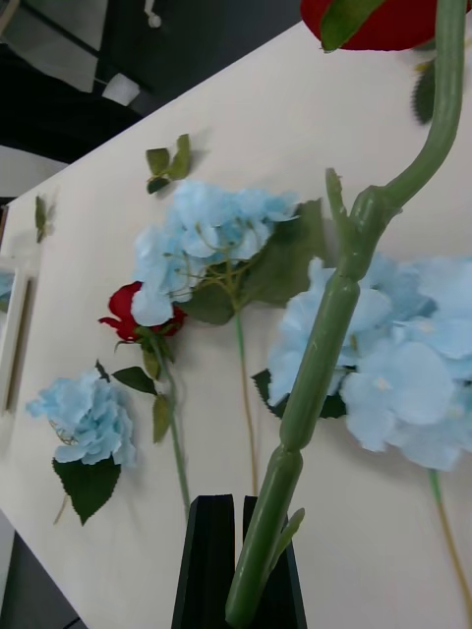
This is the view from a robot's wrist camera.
Input: Hey, which is nearer the camera, the spot at 50,602 or the spot at 225,34? Return JSON.
Output: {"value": "spot at 225,34"}
Input: how far away is the spot at 314,147 from the camera in this shot
Use cm. Return JSON.
Output: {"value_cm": 35.1}
Input: what is distance of the spot at 150,553 to the camera
Use cm. Return JSON.
Output: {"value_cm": 43.1}
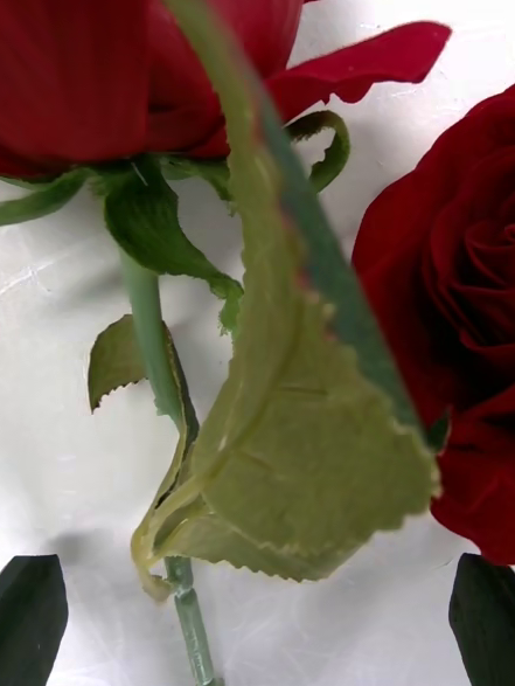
Input: Hey, which is nearer the camera, the spot at 353,180 or the spot at 411,676? Return JSON.
Output: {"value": "spot at 353,180"}
Input: how far away is the spot at 488,56 from the camera in this shot
Use cm. Return JSON.
Output: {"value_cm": 10.2}
Input: what is distance of the spot at 234,643 to the camera
Use cm. Return JSON.
Output: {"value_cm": 12.3}
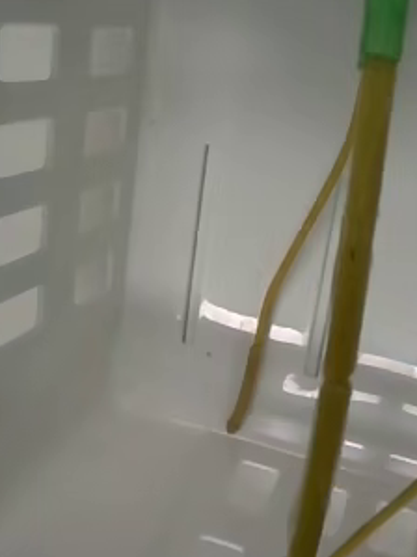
Input: how far away is the spot at 28,386 from the camera in this shot
Use cm. Return JSON.
Output: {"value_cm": 23.7}
Input: what is distance of the spot at 295,81 to the camera
Use cm. Return JSON.
Output: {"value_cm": 22.9}
